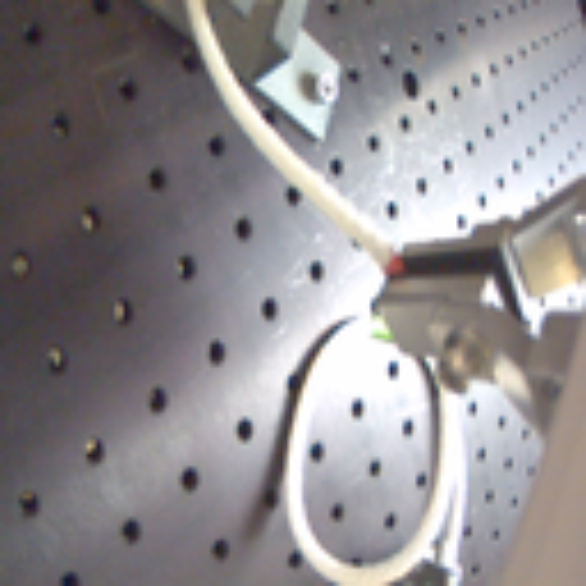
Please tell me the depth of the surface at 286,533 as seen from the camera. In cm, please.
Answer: 18.3 centimeters.
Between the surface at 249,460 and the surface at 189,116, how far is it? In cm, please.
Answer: 9.5 centimeters.
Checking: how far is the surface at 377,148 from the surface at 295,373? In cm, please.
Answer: 8.6 centimeters.
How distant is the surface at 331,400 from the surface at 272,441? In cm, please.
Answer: 3.0 centimeters.
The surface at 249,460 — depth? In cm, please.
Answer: 17.4 centimeters.
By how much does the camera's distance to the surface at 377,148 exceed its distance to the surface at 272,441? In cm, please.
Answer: 3.3 centimeters.
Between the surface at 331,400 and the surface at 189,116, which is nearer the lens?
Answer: The surface at 189,116.
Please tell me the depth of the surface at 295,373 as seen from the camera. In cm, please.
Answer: 18.7 centimeters.
